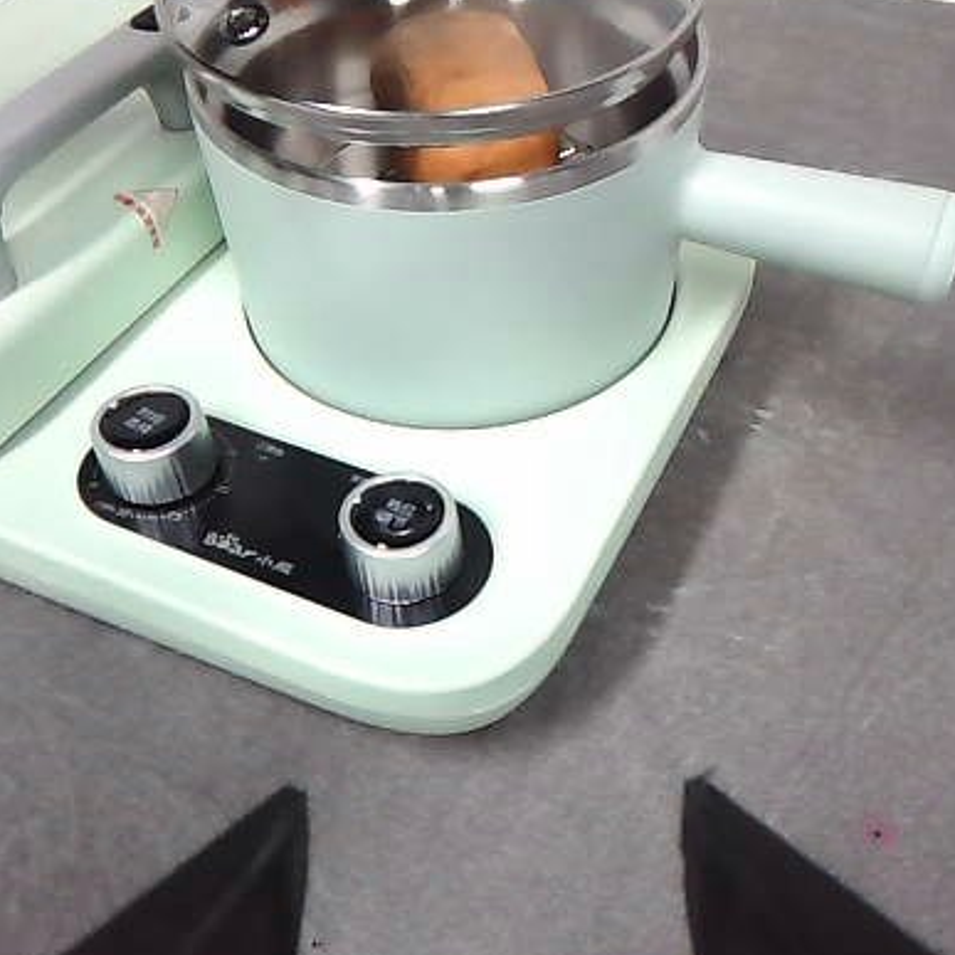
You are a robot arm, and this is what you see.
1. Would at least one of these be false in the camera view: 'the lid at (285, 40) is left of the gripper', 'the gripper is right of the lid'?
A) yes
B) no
B) no
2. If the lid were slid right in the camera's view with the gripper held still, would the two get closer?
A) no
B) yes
B) yes
